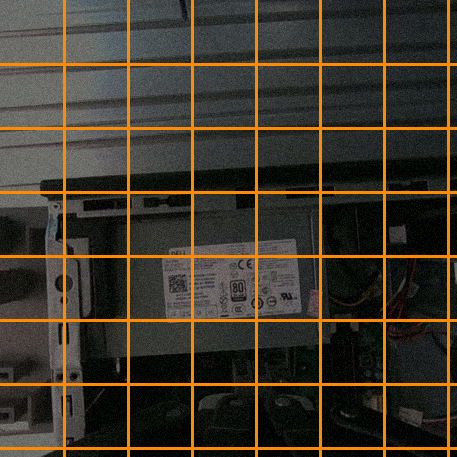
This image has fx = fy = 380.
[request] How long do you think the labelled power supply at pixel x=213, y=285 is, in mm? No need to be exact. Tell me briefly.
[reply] Probably 120 mm.
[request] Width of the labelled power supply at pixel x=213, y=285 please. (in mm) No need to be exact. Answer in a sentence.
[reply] My estimate is 77 mm.
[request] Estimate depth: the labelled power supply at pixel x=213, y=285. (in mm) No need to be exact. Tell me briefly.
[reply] Maybe 215 mm.
